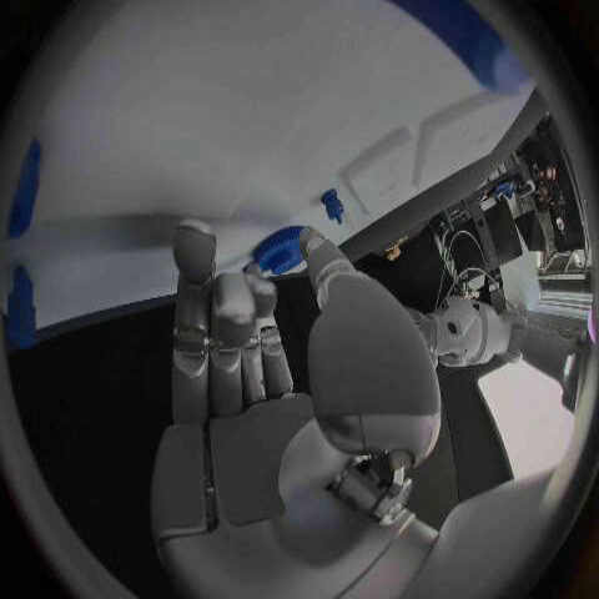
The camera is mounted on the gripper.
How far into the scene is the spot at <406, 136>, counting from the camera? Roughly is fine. About 8 cm.
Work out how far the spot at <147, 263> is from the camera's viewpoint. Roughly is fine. About 8 cm.
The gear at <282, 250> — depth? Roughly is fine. About 15 cm.
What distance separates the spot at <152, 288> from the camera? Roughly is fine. About 11 cm.
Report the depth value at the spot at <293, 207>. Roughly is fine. About 12 cm.
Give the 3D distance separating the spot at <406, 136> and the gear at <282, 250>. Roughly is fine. About 12 cm.
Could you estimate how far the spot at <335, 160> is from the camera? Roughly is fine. About 9 cm.
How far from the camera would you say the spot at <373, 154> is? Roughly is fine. About 9 cm.
